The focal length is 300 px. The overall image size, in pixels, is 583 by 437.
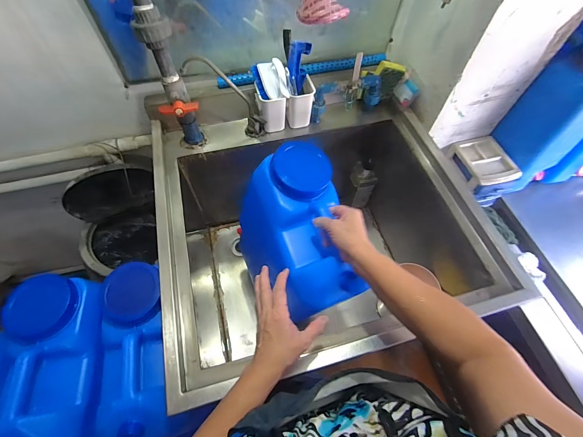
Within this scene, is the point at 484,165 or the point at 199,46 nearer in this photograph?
the point at 199,46

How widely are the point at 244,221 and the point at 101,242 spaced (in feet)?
1.952

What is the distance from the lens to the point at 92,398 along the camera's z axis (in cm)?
56.6

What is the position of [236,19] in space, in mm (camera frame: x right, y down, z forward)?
(-131, -481, 716)

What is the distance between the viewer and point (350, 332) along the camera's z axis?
564 millimetres

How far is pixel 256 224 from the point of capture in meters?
0.679

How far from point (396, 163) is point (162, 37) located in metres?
0.710

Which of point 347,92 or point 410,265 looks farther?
point 410,265

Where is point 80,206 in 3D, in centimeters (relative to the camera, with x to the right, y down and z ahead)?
(-65.0, -3.7, 91.7)

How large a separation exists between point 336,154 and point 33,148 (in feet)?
3.037

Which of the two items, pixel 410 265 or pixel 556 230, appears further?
pixel 556 230

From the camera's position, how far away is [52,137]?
0.860 meters

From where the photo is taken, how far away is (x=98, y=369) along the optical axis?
1.964ft

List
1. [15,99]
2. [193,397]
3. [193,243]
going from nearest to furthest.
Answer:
[193,397] < [15,99] < [193,243]

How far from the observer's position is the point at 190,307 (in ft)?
1.921

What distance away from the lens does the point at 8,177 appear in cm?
96.3

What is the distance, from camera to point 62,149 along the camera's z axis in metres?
0.894

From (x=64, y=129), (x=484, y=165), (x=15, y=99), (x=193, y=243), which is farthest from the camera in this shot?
(x=193, y=243)

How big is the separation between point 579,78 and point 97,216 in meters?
1.443

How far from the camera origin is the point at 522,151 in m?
0.924

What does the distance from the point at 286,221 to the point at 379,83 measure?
0.501m

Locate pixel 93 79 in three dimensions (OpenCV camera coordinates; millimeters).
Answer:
(-504, -355, 757)

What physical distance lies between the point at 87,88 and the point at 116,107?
76mm
